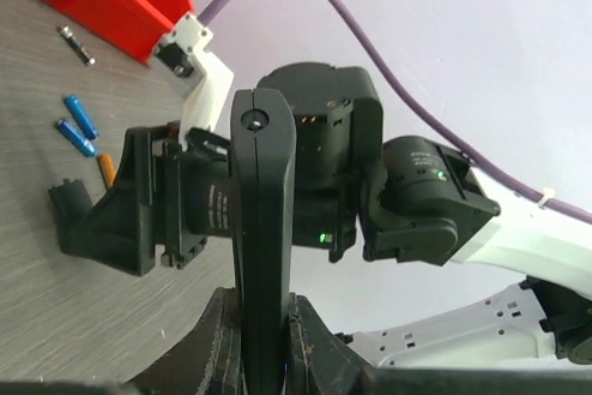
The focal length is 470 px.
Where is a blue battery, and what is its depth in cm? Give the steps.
Pixel: (74, 107)
Edge pixels: (69, 96), (94, 138)
Size in the image = √((94 − 69)² + (138 − 96)²) = 49 px
True size ≈ 4.2 cm
Distance = focal length × true size / size in the image = 470 × 4.2 / 49 = 40.3 cm
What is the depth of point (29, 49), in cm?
39.7
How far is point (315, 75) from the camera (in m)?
0.262
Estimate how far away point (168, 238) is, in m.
0.320
